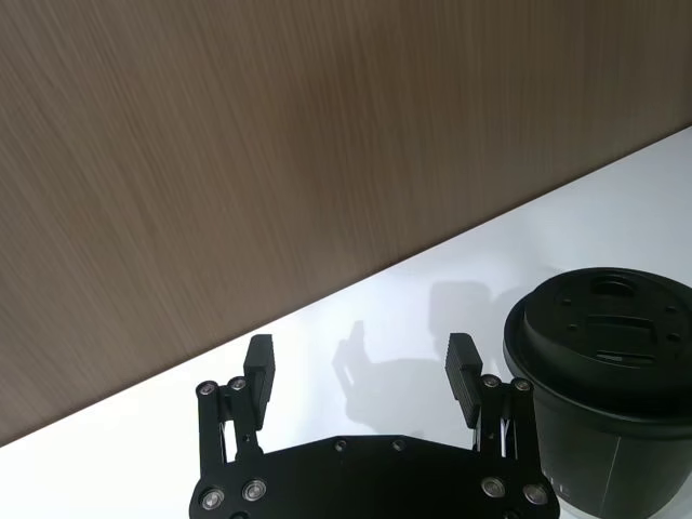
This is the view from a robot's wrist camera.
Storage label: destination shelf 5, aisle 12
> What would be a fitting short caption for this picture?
Robot gripper beside a lidded cup
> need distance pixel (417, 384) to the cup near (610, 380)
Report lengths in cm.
16.6 centimeters.
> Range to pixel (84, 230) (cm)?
30.7 centimeters.
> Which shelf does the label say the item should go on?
The label says it should go on shelf 5.
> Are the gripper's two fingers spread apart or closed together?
They are spread apart, with a wide gap between them.
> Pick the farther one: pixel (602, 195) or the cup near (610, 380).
Pixel (602, 195).
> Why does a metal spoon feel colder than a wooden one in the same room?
Metal conducts heat away from your hand faster than wood does.
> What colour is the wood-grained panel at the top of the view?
Brown
